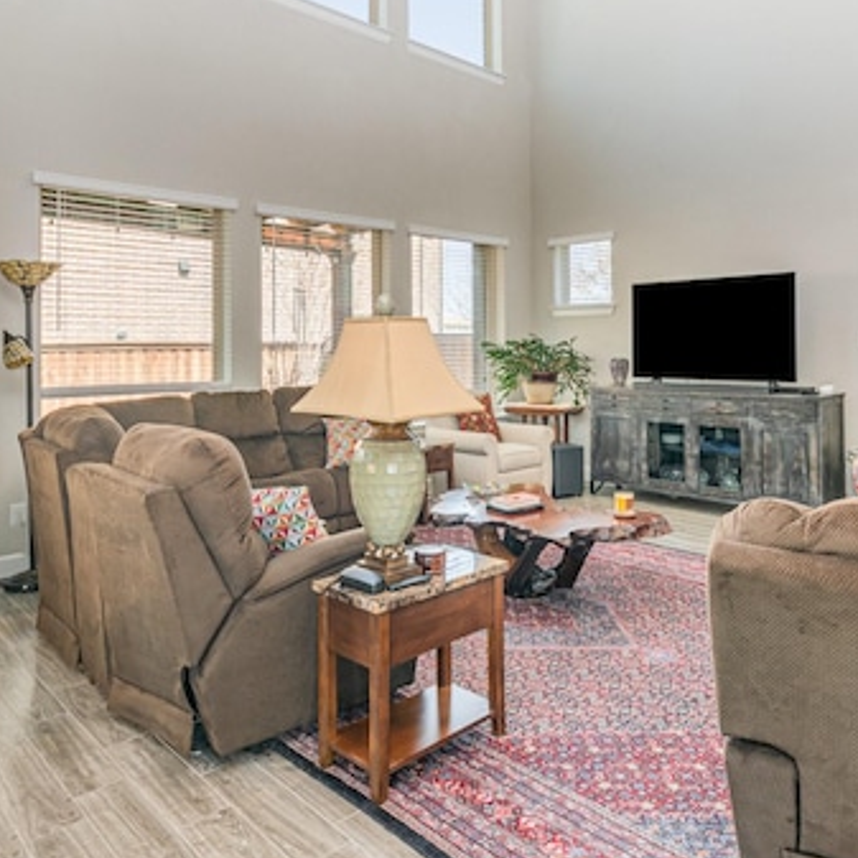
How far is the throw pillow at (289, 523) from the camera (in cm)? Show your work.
Opposite edges: (253, 521), (324, 521)
Real span ≈ 24.2 cm
Span in the image = 324 − 253 = 71 px
Focal length ≈ 740 px
Distance from the camera = focal length × real span ÷ span in the image = 740 × 24.2 ÷ 71 = 252.2 cm
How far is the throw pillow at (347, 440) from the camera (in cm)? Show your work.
Opposite edges: (342, 419), (342, 466)
Real span ≈ 30.6 cm
Span in the image = 466 − 419 = 47 px
Distance from the camera = focal length × real span ÷ span in the image = 740 × 30.6 ÷ 47 = 481.8 cm
